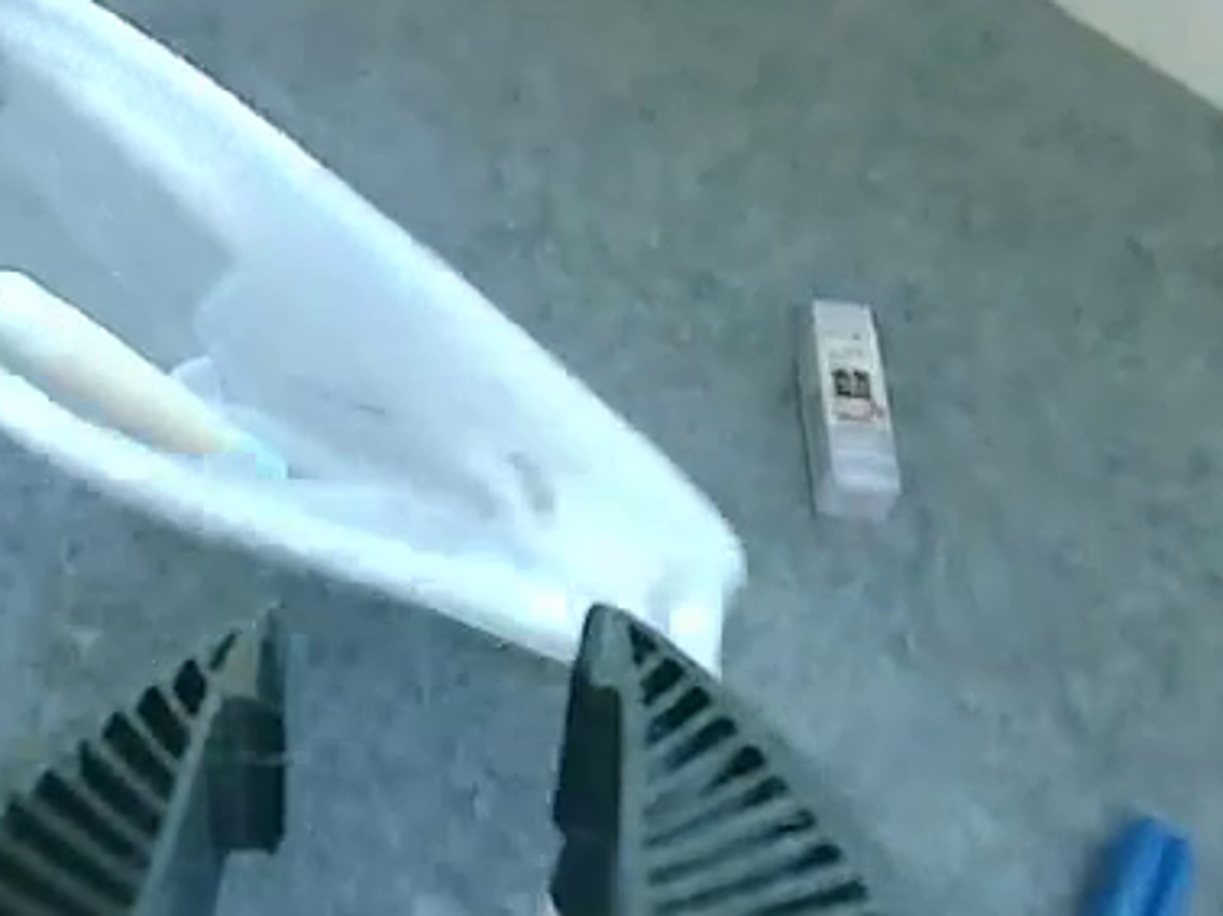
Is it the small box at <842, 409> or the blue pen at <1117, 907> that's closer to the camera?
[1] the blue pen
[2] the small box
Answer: [1] the blue pen
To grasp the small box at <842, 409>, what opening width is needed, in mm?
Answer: 20 mm
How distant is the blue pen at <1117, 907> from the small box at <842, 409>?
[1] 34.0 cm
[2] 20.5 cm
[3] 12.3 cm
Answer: [3] 12.3 cm
